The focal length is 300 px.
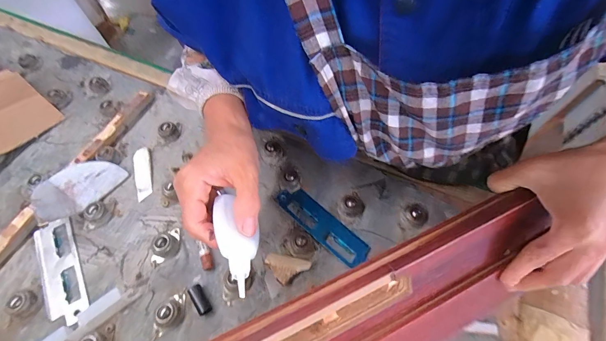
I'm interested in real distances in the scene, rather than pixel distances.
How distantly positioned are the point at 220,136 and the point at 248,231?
94 mm

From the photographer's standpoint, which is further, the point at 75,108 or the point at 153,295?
the point at 75,108

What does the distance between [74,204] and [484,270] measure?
46.7cm

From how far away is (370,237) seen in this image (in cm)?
37.6

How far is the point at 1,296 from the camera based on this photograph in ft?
1.12

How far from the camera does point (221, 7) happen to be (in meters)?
0.24

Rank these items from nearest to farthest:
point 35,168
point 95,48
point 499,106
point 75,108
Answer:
1. point 499,106
2. point 35,168
3. point 75,108
4. point 95,48

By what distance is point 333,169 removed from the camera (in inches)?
16.85

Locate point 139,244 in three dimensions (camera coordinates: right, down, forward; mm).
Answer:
(-199, 90, 372)

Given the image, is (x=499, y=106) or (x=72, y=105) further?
(x=72, y=105)

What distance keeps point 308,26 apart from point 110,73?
450 millimetres

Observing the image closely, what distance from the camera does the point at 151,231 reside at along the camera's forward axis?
0.38 m

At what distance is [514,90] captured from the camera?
19.8 centimetres

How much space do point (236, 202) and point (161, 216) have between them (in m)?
0.19

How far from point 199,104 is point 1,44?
1.707ft

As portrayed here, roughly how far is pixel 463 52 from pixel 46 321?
1.556 ft

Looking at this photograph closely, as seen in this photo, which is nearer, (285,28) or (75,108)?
(285,28)

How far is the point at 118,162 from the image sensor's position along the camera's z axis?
1.412 feet

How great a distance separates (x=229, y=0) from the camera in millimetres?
234

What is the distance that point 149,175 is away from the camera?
0.42 meters

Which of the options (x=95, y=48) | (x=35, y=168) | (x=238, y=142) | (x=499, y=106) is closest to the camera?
(x=499, y=106)

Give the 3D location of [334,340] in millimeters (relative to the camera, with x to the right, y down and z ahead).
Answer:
(25, 133, 238)

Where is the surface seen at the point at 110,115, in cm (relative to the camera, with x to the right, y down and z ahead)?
(-29.2, -8.4, 46.2)
